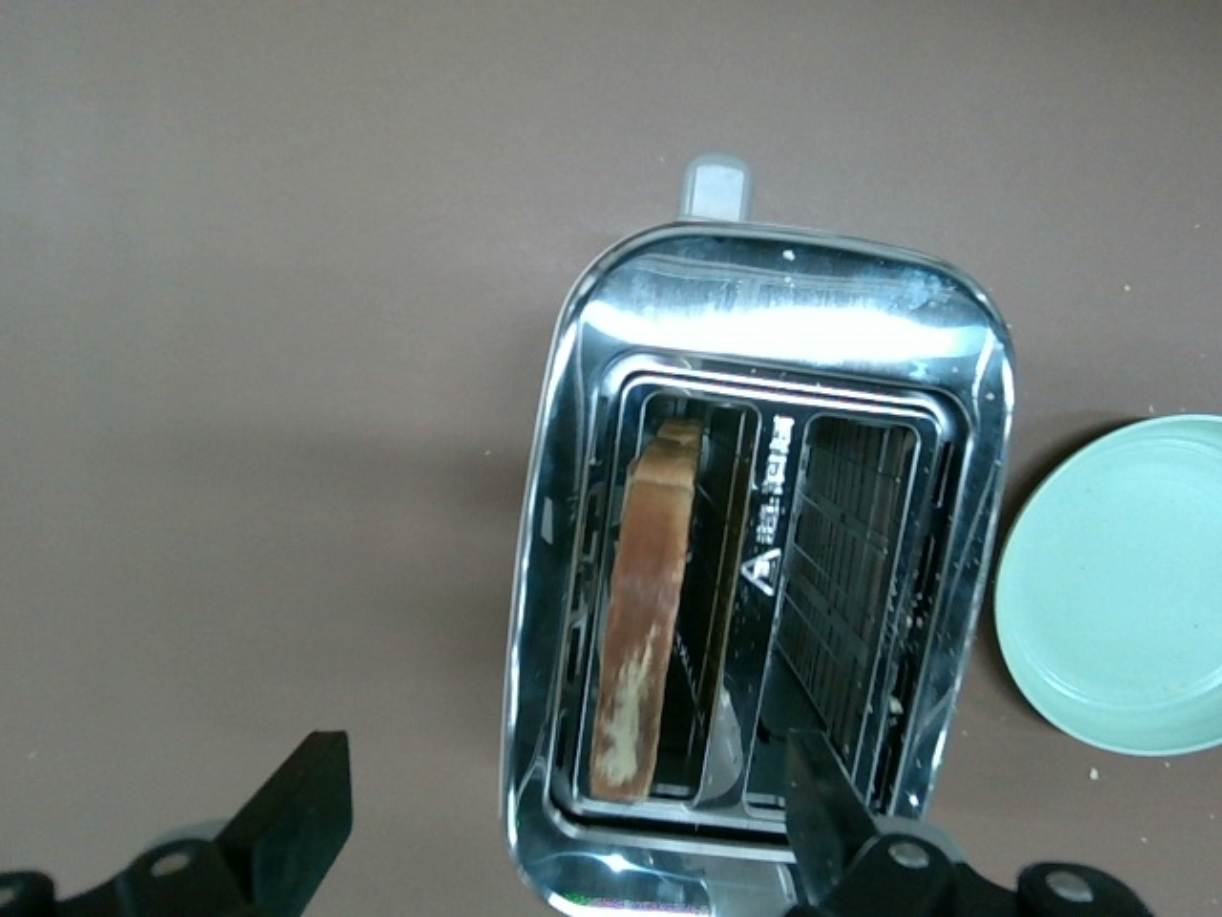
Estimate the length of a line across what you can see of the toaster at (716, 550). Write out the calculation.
Physical size: about 15.6 cm
Endpoints: (521, 519), (983, 593)
Size in the image = sqrt((983 - 521)^2 + (593 - 519)^2) = 468 px
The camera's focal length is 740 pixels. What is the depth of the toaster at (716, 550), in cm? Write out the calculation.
Depth = focal length * physical size / size in the image = 740 * 15.6 / 468 = 24.7 cm
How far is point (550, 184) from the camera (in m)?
0.396
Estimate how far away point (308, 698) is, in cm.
43.8
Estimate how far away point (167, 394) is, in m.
0.410
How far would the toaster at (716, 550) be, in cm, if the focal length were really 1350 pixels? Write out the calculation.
Depth = focal length * physical size / size in the image = 1350 * 15.6 / 468 = 45.0 cm
